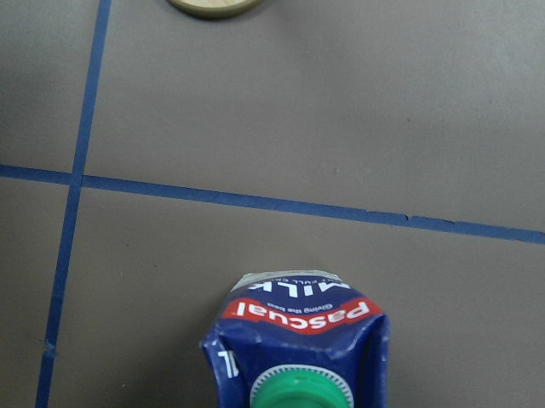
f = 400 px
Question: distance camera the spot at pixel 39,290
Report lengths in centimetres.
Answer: Around 31.4cm

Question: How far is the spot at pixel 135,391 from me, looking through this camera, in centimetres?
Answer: Around 30.7cm

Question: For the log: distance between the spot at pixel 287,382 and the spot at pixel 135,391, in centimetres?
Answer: Around 23.8cm

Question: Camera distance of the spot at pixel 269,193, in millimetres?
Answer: Around 316mm

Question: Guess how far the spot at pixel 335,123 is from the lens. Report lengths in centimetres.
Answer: Around 31.8cm

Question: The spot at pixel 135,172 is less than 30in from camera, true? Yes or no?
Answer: Yes

